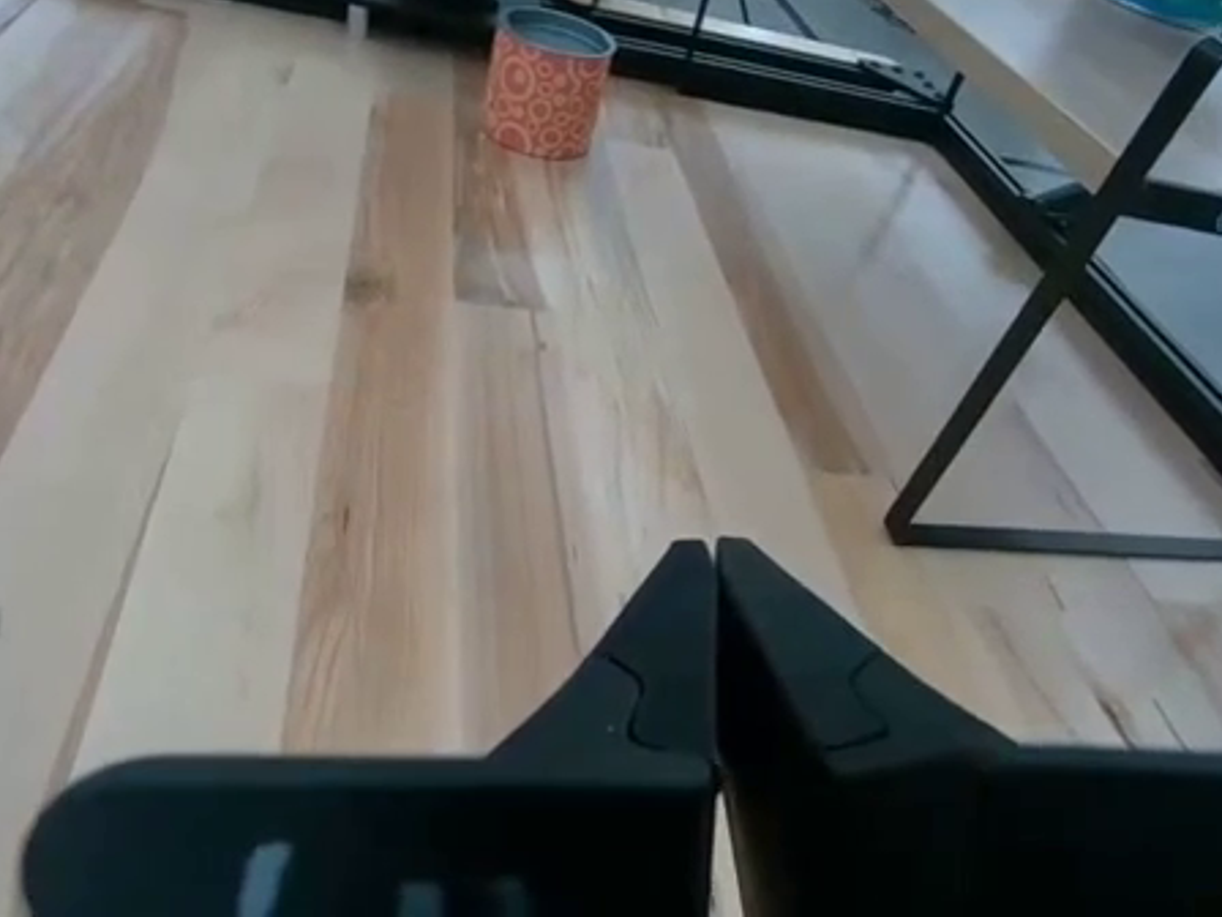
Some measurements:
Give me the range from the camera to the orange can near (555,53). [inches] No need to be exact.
17
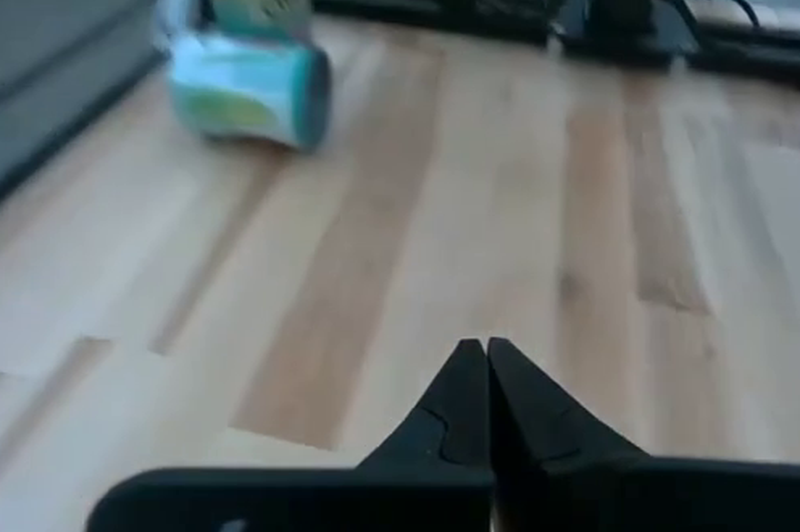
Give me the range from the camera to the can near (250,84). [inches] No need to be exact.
13
